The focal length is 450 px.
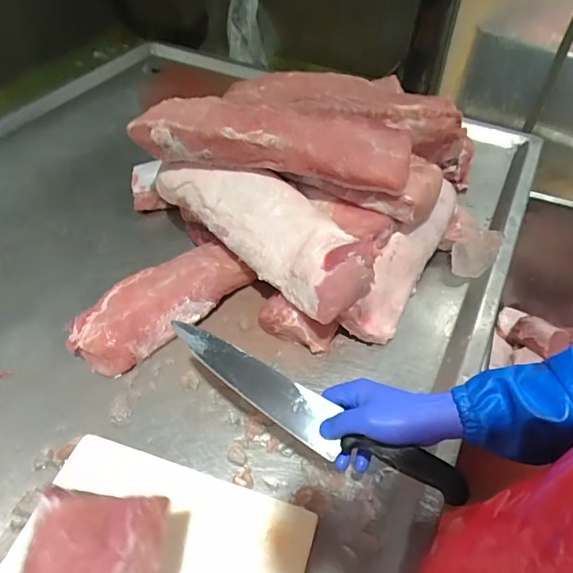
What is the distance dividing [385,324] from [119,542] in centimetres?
44.3

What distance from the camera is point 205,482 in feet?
1.687

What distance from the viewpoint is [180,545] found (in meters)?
0.479

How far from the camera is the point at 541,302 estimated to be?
1.338 meters

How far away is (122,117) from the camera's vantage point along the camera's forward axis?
110.5 centimetres

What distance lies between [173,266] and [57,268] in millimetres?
225

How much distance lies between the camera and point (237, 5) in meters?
1.840

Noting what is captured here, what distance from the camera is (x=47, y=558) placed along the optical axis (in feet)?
1.068

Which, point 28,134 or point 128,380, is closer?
point 128,380

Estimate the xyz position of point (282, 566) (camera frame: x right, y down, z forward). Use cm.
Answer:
(-0.4, 28.9, 46.4)

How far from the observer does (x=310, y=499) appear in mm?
518

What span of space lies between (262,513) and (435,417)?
220mm

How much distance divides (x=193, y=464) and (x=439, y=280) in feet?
1.590

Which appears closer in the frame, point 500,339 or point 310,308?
point 310,308

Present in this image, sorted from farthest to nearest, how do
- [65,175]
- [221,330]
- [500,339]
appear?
[500,339] > [65,175] > [221,330]

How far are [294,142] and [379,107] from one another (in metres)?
0.277

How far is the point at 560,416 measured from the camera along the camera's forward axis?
0.389 meters

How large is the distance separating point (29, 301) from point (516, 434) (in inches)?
27.63

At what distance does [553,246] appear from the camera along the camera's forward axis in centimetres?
122.0

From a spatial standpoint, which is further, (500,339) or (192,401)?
(500,339)

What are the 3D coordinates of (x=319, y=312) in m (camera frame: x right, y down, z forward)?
(0.045, 0.034, 0.605)

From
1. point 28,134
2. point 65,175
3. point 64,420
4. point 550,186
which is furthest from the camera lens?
point 550,186

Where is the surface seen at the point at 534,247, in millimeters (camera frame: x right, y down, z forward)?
(675, -106, 1223)
